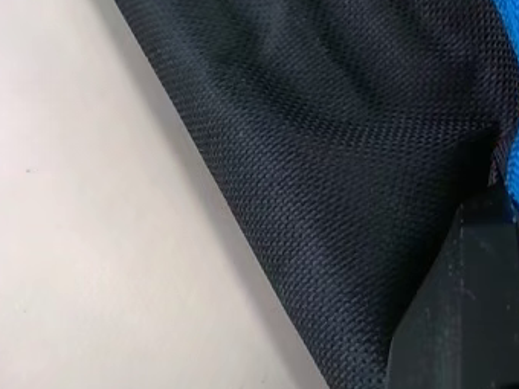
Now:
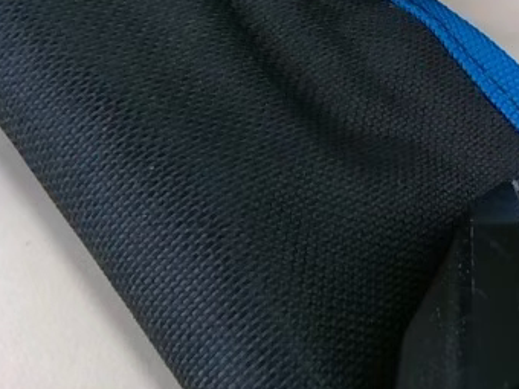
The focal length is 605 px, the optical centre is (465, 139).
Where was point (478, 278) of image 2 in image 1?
on the gripper
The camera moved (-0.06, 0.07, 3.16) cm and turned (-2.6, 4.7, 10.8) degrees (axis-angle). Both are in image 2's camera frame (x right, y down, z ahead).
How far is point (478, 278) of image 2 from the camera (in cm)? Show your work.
Match in image 1: it moves with the camera, so can't triangulate
Estimated depth ≈ 6.7 cm
